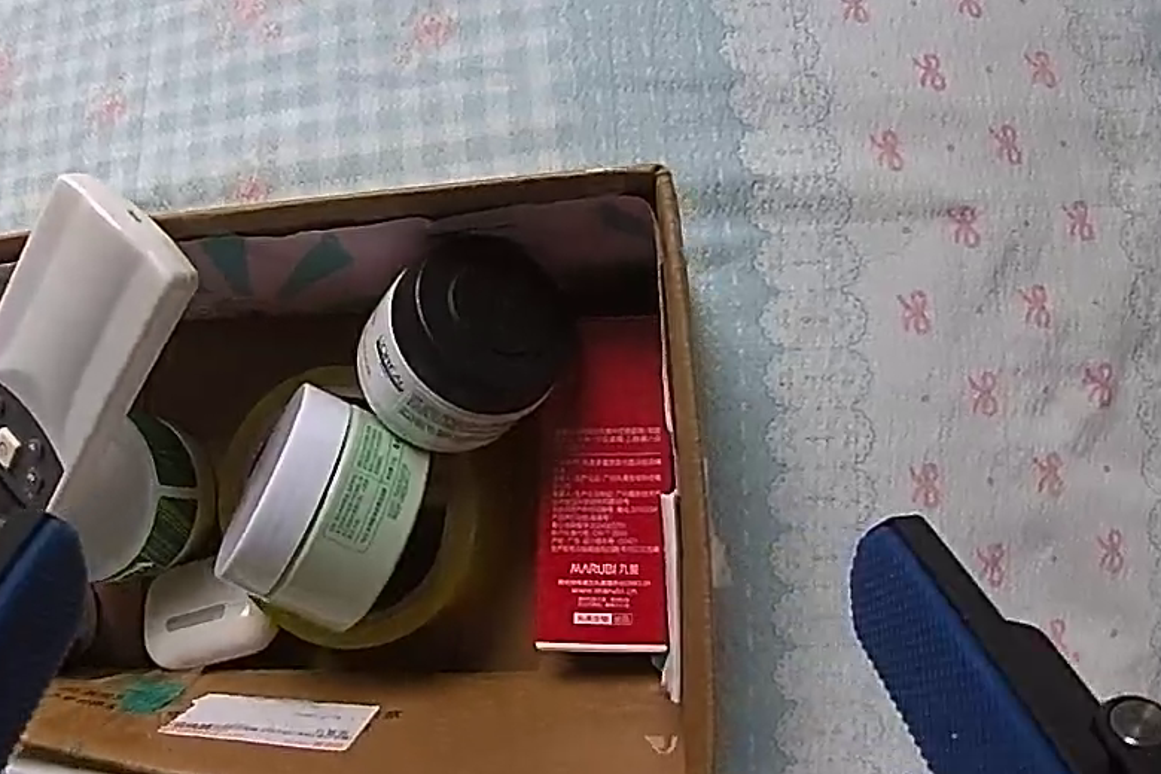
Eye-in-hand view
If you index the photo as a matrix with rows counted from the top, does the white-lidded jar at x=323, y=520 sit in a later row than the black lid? Yes.
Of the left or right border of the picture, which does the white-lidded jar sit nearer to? Left.
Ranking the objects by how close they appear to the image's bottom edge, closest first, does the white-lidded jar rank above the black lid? Yes.
